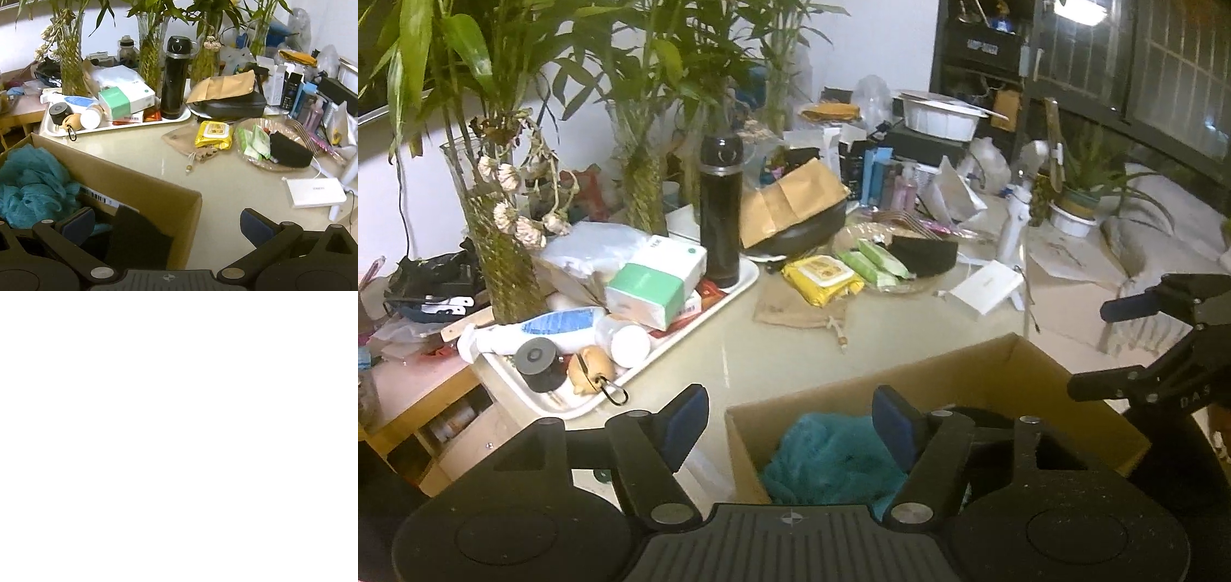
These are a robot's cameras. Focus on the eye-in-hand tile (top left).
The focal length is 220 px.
sensor-to-open brown cardboard box located at (142, 187) distance (inches): 10
depth of the spot at pixel (305, 19) (inches): 46
lens-to-pale glossy bench located at (231, 187) distance (inches): 19
camera range to the yellow wet-wipe pack located at (213, 135) (inches): 21
the spot at pixel (89, 4) depth from viewpoint (inches): 37
camera-nearest of the spot at pixel (72, 136) and the spot at pixel (288, 97): spot at pixel (72, 136)
range the open brown cardboard box located at (142, 187) to the yellow wet-wipe pack located at (213, 135) (inches): 13
